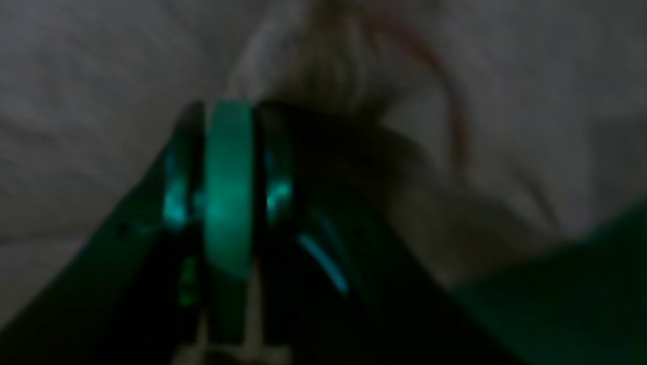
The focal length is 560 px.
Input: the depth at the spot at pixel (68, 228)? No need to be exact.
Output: ~19 centimeters
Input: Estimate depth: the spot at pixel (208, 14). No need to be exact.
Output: ~16 centimeters
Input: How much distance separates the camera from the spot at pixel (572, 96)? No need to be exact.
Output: ~14 centimeters
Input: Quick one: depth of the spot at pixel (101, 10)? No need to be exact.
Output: ~17 centimeters
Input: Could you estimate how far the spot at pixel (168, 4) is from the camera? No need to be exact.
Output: ~16 centimeters
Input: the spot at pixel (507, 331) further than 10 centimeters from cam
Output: Yes
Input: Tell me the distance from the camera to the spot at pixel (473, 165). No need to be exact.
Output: ~14 centimeters
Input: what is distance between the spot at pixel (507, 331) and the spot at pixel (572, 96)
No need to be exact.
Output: ~6 centimeters
